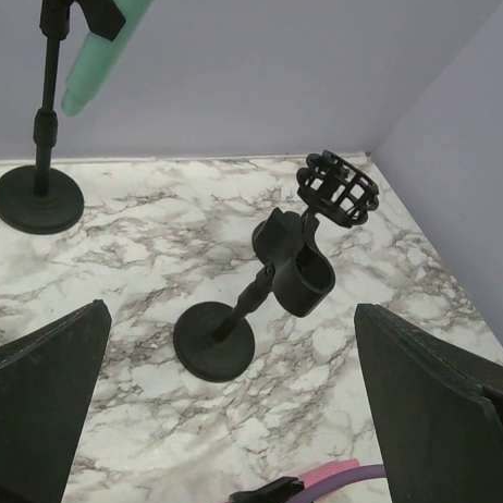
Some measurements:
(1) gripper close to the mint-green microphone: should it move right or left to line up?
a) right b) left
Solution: b) left
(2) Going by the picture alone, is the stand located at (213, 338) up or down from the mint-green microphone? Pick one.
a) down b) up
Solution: a) down
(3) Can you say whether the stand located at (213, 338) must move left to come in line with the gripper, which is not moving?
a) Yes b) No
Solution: b) No
